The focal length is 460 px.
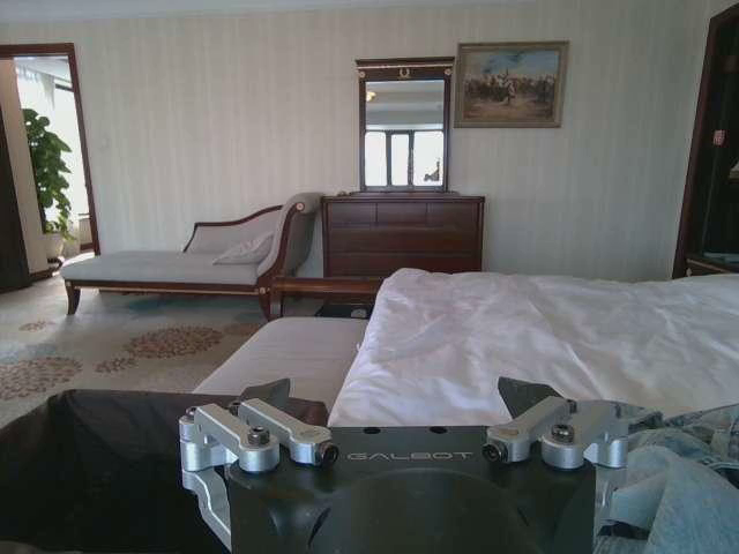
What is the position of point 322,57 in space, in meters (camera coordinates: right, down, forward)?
(-0.371, -1.751, 3.506)

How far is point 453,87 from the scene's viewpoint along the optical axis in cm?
346.1

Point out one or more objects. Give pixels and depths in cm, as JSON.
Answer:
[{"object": "jacket", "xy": [682, 462], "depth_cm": 32.5}]

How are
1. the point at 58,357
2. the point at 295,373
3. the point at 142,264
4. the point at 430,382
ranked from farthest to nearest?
the point at 142,264 → the point at 58,357 → the point at 295,373 → the point at 430,382

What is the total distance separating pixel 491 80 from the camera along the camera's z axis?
342.7 cm

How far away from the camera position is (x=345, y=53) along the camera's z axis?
11.440ft

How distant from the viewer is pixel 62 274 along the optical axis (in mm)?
3255

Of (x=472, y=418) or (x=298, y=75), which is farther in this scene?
(x=298, y=75)

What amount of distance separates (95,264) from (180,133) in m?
1.265

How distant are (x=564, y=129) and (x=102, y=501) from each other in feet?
12.104

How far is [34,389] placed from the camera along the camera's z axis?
2160mm

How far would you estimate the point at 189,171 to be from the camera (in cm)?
378.6

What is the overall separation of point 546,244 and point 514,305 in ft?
8.476

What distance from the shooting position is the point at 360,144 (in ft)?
11.751

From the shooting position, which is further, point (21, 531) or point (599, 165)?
point (599, 165)

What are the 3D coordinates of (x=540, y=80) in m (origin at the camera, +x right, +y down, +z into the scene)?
(1.280, -1.527, 3.397)

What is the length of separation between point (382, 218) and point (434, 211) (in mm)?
370

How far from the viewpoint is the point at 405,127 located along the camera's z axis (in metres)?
3.538
